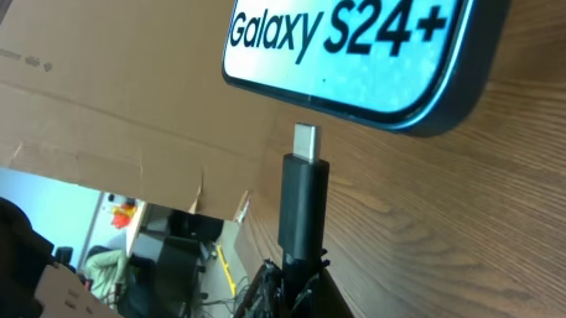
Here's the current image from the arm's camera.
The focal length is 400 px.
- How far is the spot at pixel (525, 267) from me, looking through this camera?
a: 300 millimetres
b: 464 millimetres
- a
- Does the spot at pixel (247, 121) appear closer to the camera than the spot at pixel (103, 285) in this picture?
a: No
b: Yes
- b
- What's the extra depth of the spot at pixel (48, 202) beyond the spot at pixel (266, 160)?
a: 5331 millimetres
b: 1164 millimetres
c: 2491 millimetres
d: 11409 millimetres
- c
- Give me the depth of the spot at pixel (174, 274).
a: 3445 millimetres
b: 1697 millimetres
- a
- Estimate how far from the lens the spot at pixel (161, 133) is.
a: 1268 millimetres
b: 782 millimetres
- b
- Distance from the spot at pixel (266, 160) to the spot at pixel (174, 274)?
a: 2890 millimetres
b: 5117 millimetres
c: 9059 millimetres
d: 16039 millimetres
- a
